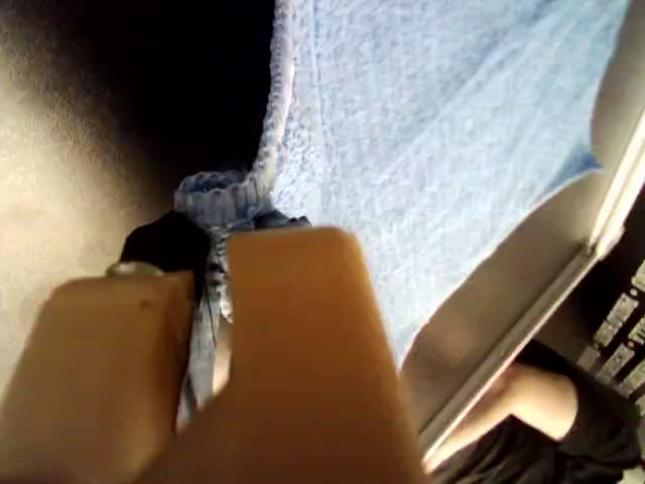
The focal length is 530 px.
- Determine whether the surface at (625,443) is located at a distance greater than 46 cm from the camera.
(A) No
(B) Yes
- B
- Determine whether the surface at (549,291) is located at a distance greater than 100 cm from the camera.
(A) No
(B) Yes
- A
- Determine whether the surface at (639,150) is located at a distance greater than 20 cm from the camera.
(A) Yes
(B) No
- A
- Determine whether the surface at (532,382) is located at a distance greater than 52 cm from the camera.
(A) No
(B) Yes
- B
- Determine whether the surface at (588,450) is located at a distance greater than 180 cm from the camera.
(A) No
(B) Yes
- A
